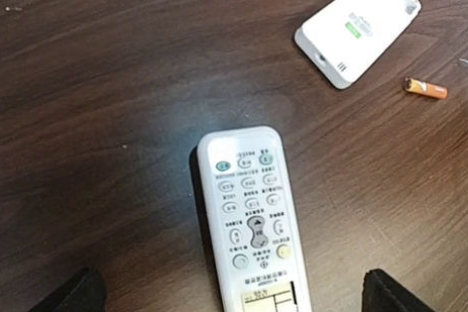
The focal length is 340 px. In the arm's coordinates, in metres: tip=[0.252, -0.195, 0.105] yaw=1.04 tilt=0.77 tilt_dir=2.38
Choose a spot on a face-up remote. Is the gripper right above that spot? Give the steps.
Face-up remote: at (253, 231)
Spot straight below the gripper: (195, 258)
Gap right in the image ≈ 0.028 m
Gap up in the image ≈ 0.017 m
Image right, in the arm's axes = (cos(yaw), sin(yaw)) = (cos(1.04), sin(1.04)) = (0.506, 0.862)
Image up, in the arm's axes = (-sin(yaw), cos(yaw)) = (-0.862, 0.506)
Move = gap right × image right + gap up × image up = 0.028 × (0.506, 0.862) + 0.017 × (-0.862, 0.506) = (0.000, 0.033) m
Goal = tip + move = (0.252, -0.195) + (0.000, 0.033) = (0.252, -0.162) m
Length of the move = √(0.000² + 0.033²) = 0.033 m
Lined up (within 0.02 m)? 0.033 ≥ 0.02, so no
